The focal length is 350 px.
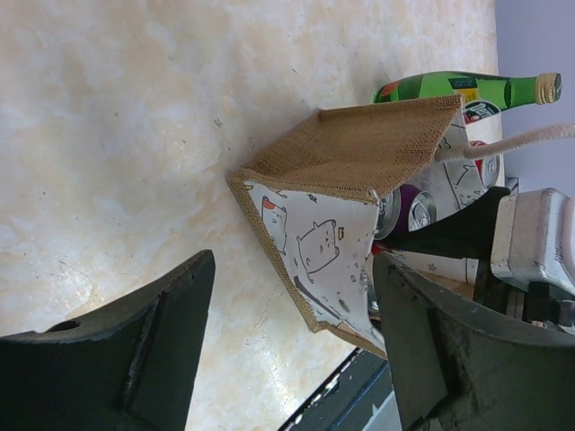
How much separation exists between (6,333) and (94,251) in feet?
0.234

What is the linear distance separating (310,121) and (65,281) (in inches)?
10.23

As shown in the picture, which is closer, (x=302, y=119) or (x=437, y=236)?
(x=437, y=236)

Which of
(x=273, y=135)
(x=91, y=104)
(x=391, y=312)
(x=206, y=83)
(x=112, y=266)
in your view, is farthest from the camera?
(x=273, y=135)

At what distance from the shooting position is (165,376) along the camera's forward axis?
9.5cm

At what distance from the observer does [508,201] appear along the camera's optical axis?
0.163 m

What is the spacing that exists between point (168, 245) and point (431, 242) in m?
0.211

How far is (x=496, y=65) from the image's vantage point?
67.0cm

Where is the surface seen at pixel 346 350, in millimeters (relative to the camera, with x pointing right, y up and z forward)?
(72, -179, 465)

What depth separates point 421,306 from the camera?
9.2 centimetres

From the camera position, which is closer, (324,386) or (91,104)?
(91,104)

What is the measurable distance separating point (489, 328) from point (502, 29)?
30.76 inches

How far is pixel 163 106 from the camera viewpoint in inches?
10.77

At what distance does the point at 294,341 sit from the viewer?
40.0cm

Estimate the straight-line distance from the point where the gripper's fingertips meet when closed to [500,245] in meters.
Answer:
0.094

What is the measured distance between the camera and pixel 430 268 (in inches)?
15.35

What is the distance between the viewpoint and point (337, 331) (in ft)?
1.248

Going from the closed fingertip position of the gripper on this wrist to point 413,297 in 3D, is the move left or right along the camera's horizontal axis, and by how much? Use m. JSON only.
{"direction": "right", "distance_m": 0.033}

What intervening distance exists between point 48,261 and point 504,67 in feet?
2.641

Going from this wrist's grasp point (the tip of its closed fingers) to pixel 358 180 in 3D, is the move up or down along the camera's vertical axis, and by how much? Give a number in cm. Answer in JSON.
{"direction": "up", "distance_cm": 4.4}

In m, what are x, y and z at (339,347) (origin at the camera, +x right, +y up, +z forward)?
(0.061, -0.171, 0.454)

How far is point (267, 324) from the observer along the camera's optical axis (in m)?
0.370

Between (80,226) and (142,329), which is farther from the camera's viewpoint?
(80,226)

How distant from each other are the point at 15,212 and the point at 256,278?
0.204 metres

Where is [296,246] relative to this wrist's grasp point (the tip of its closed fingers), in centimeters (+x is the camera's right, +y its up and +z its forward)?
(0.3, -0.7, 15.7)

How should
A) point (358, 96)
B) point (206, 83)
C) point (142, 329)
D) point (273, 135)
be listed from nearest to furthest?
point (142, 329) < point (206, 83) < point (273, 135) < point (358, 96)

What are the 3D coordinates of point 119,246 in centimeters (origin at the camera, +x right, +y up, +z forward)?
(-13.1, -2.3, 26.5)
